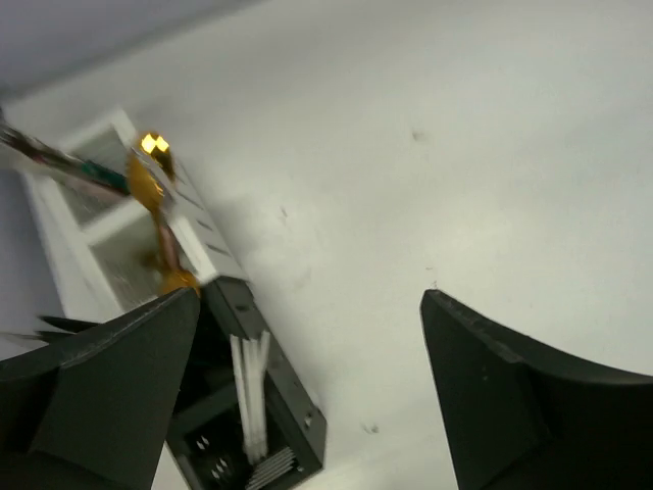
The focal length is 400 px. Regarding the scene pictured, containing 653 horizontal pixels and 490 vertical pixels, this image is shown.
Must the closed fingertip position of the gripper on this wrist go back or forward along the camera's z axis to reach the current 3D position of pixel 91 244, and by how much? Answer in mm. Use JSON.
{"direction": "forward", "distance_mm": 212}

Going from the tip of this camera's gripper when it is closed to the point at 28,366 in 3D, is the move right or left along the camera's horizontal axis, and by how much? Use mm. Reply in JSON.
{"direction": "left", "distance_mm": 50}

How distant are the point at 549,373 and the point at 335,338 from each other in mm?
410

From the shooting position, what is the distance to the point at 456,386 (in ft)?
0.365

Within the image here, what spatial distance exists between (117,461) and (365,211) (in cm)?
41.8

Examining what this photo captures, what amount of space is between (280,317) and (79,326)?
0.717 feet

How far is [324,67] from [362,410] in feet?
1.394

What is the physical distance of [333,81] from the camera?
50.7 cm

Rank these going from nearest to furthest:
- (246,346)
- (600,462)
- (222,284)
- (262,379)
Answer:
(600,462)
(246,346)
(262,379)
(222,284)

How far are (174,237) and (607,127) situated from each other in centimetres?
52.3

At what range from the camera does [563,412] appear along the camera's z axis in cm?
6.2

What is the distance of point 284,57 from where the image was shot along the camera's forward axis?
1.683ft

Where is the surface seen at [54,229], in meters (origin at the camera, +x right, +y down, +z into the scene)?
(-0.338, -0.028, 0.497)

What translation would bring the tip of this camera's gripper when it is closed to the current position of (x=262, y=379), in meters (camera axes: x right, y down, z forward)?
(-0.046, 0.093, 0.192)

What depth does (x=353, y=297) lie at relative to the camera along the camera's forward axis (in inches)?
18.72

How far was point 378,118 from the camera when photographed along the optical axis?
50.0cm

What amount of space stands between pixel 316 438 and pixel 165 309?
0.296 metres

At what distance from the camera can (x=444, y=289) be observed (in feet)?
1.550

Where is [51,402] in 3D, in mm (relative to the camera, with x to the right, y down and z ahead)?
(-49, 27, 71)

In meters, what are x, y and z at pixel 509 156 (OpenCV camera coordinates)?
(0.231, -0.116, 0.488)

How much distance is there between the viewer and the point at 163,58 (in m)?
0.519

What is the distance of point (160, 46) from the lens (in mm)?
521

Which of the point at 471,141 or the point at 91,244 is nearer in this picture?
the point at 91,244

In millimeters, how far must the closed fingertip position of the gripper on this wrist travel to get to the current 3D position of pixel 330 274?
331

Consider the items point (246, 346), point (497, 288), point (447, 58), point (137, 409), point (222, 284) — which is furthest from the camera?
point (447, 58)

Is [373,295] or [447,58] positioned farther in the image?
[447,58]
